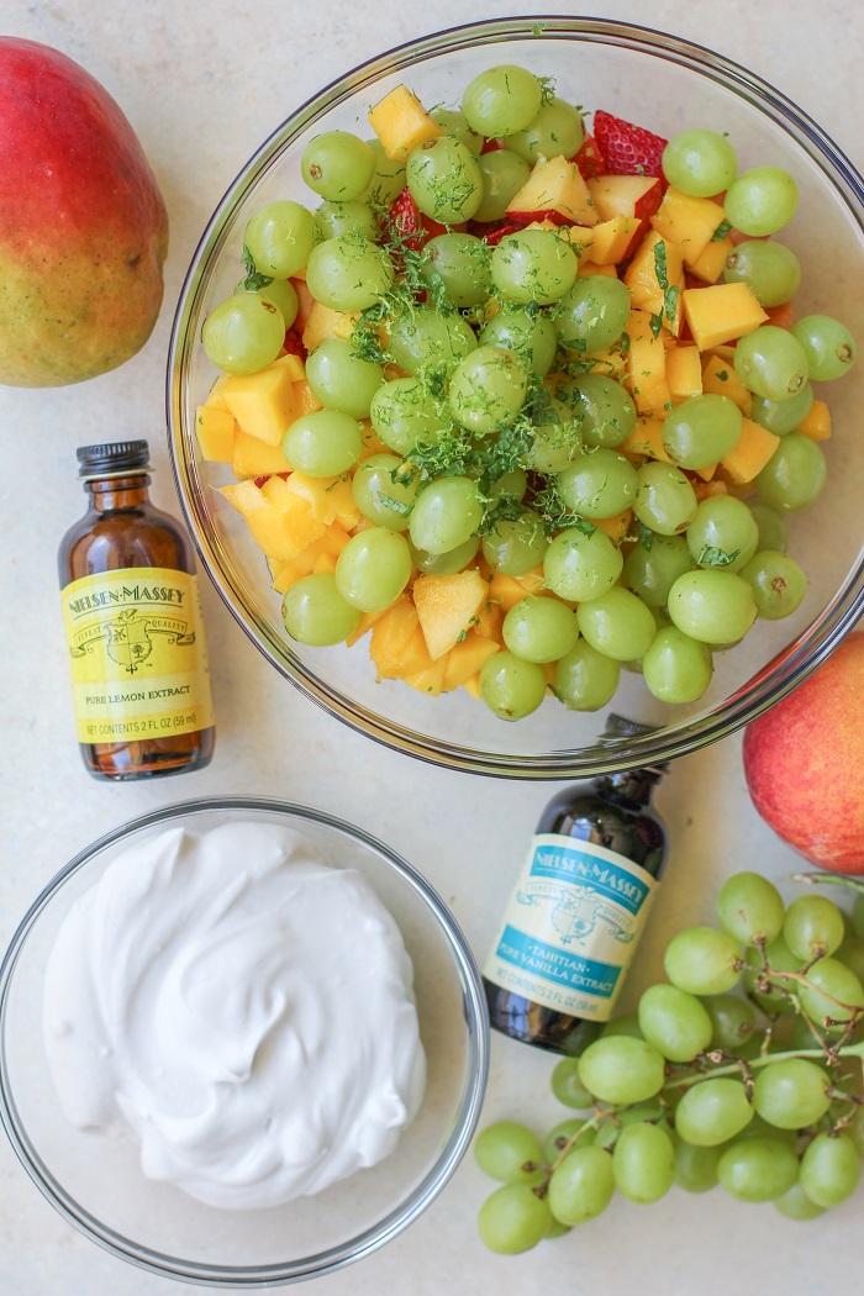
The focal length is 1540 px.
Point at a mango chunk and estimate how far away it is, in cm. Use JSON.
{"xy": [263, 400], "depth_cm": 44.4}
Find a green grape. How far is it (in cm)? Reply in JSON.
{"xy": [488, 389], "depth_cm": 40.3}
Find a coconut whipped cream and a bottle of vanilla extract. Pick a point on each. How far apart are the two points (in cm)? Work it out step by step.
Coconut whipped cream: pixel (235, 1013), depth: about 48.4 cm
Bottle of vanilla extract: pixel (577, 907), depth: about 49.7 cm
Gap across the image: about 11.3 cm
Depth gap = 49.7 - 48.4 = 1.3 cm
Distance = sqrt(gap across the image^2 + depth gap^2) = sqrt(11.3^2 + 1.3^2) = 11.4 cm
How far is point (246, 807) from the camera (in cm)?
52.2
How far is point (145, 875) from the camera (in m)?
0.488
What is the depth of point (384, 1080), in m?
0.494
